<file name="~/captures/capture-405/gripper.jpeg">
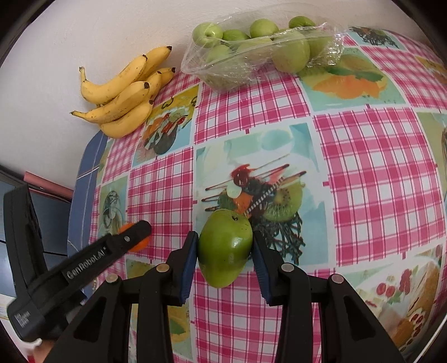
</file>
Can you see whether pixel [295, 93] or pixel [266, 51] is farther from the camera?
pixel [295, 93]
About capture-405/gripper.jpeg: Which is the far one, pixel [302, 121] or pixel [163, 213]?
pixel [163, 213]
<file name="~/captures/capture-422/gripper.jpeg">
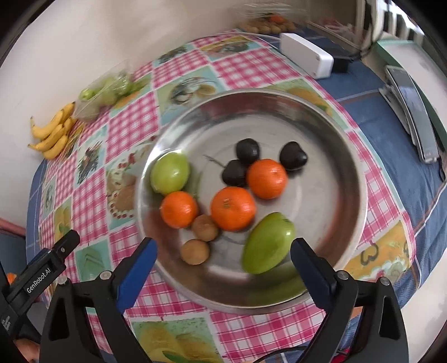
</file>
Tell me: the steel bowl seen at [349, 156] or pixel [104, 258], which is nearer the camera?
the steel bowl seen at [349, 156]
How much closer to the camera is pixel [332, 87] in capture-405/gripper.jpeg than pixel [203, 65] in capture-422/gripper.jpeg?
14.8 centimetres
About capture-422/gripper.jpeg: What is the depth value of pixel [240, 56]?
25.5 centimetres
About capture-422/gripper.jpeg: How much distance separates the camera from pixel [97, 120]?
31.6 centimetres
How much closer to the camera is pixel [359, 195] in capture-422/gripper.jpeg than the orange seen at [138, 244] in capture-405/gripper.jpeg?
4.5 centimetres
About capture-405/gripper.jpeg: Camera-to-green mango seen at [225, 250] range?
9.6 centimetres
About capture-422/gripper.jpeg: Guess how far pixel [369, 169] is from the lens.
14.6 centimetres
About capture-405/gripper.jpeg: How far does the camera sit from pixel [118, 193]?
24.3 centimetres
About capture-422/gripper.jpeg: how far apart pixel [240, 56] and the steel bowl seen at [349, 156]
27.4 centimetres
